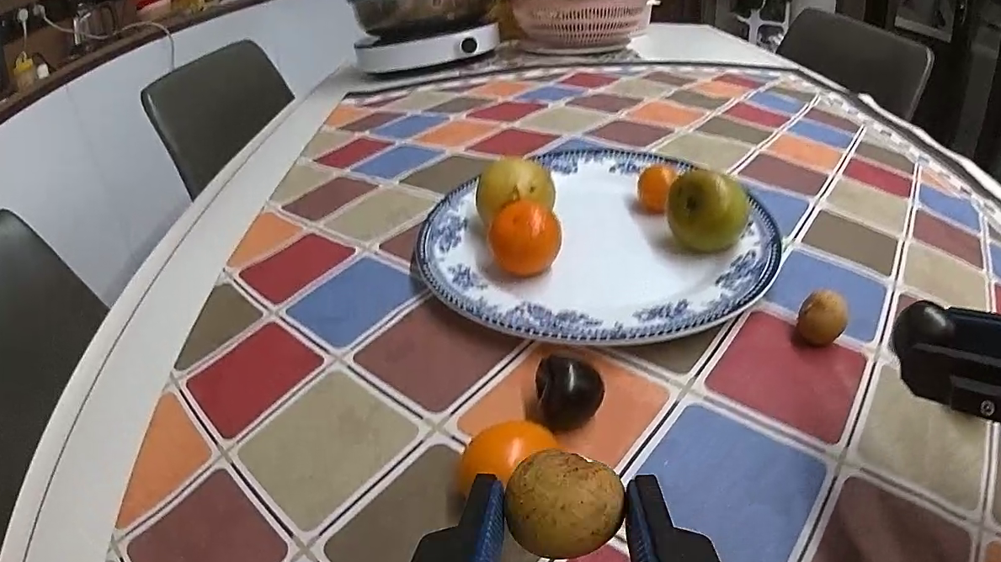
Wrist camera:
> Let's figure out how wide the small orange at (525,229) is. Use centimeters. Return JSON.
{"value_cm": 3.9}
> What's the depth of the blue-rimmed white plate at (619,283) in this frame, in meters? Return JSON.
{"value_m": 0.273}
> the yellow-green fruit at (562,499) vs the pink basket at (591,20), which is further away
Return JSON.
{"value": "pink basket"}
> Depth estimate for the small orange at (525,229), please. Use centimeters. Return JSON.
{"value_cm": 26.1}
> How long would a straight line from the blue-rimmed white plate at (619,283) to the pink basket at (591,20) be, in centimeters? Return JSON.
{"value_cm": 61.5}
